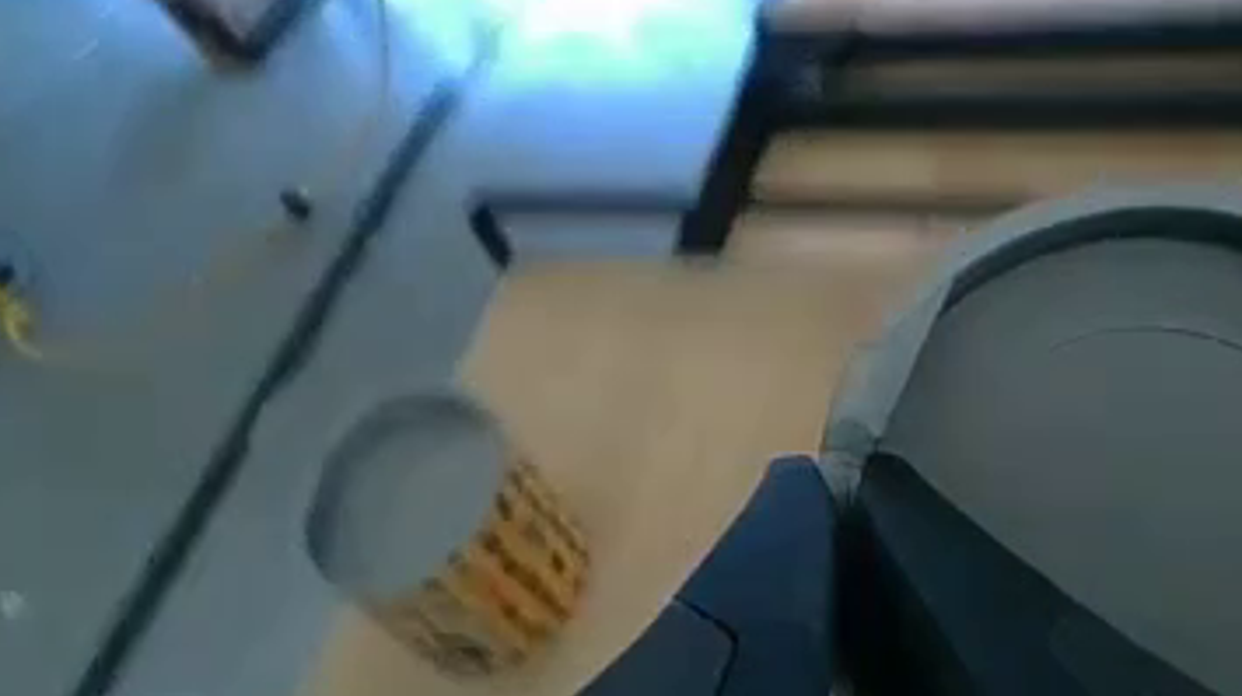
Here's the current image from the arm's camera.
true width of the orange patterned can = 2.2 in
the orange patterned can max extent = 3.2 in
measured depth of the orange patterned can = 11.7 in
